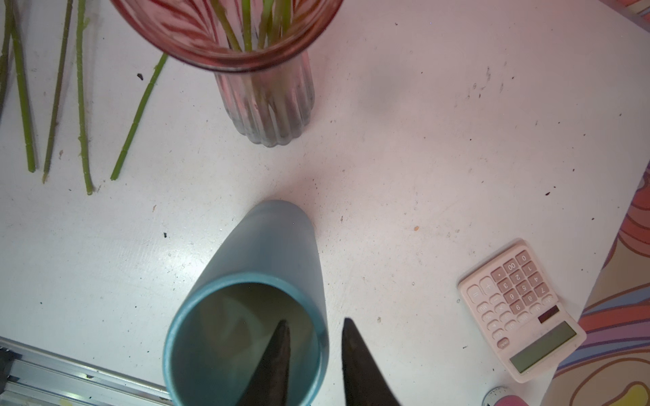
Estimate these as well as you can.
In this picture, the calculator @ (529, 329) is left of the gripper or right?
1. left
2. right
2.

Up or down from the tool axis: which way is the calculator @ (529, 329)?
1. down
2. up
1.

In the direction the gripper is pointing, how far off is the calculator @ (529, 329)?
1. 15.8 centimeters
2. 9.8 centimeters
1.

